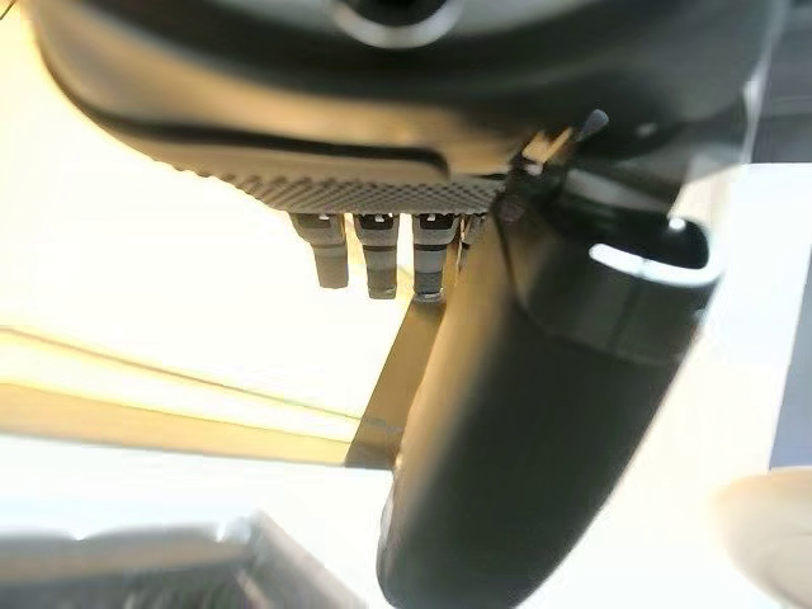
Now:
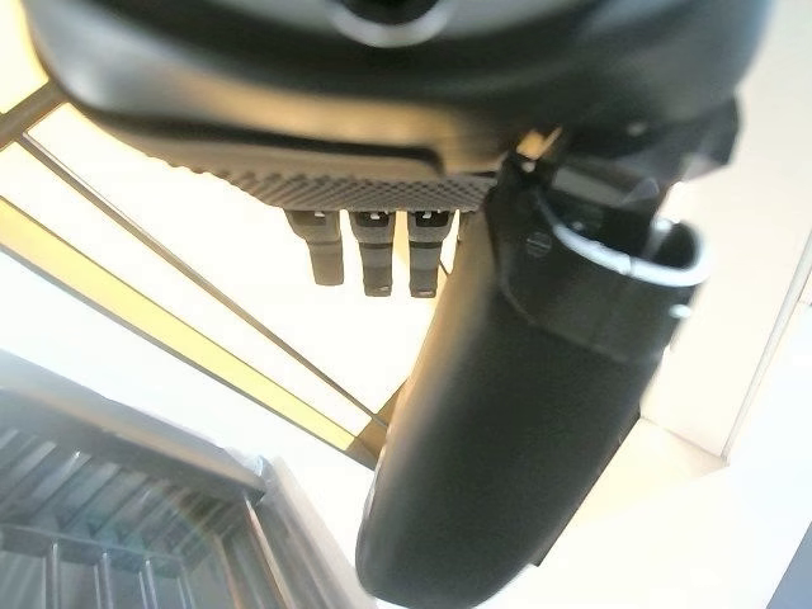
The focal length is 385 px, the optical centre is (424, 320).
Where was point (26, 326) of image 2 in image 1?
out of view
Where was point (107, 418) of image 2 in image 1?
[40, 558]
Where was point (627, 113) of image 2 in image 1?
on the gripper
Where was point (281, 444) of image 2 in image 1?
[265, 495]
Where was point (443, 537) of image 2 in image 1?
on the gripper
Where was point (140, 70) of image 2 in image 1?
on the gripper
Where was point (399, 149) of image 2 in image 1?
on the gripper
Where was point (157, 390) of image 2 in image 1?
[97, 498]
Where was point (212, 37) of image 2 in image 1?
on the gripper
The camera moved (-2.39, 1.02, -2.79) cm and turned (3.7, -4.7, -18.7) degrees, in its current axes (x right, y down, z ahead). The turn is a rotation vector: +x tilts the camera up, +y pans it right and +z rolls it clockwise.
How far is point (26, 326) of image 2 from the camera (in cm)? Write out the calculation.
Match in image 1: out of view, so can't triangulate
Depth by eye ≈ 24.2 cm
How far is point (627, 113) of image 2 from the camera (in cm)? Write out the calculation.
Match in image 1: it moves with the camera, so can't triangulate
Depth by eye ≈ 4.9 cm
